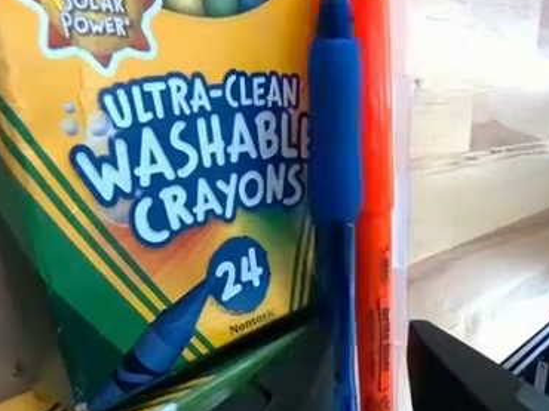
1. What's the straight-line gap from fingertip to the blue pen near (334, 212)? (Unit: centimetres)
3.1 centimetres
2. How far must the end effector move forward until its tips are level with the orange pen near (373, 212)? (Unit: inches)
0.4 inches
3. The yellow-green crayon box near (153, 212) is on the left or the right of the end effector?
left
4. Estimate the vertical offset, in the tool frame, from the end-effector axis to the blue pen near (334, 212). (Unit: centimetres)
2.9 centimetres up
